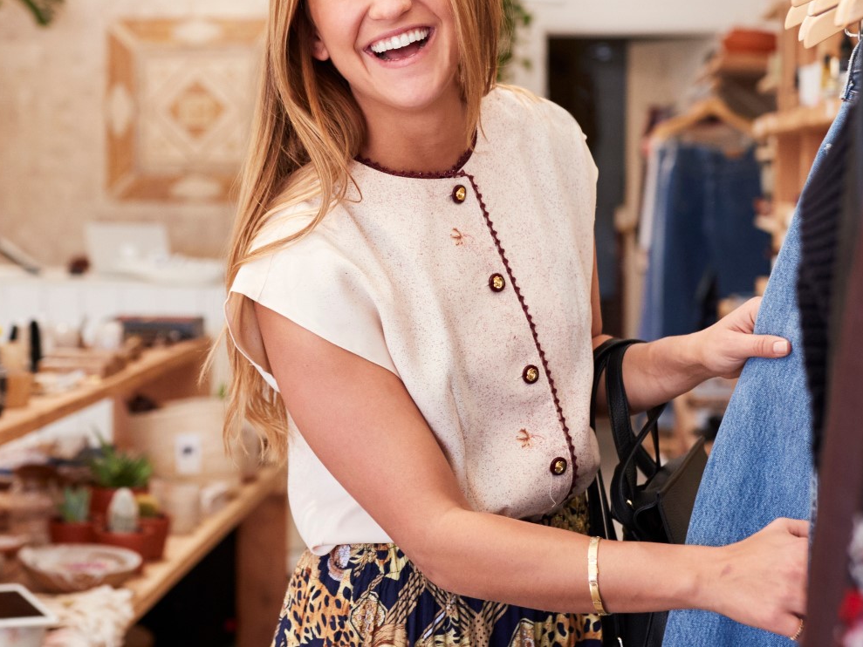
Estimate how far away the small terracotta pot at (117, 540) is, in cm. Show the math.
Edges: (93, 528), (144, 545)
Real size ≈ 13.1 cm
Apparent size = √((144 − 93)² + (545 − 528)²) = 54 px
Focal length ≈ 1300 px
Depth = focal length × real size / apparent size = 1300 × 13.1 / 54 = 315.4 cm
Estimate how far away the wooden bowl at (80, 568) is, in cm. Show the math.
Edges: (19, 561), (142, 561)
Real size ≈ 28.3 cm
Apparent size = 142 − 19 = 123 px
Depth = focal length × real size / apparent size = 1300 × 28.3 / 123 = 299.1 cm
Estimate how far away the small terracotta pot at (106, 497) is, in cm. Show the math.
Edges: (91, 498), (149, 498)
Real size ≈ 15.0 cm
Apparent size = 149 − 91 = 58 px
Depth = focal length × real size / apparent size = 1300 × 15.0 / 58 = 336.2 cm
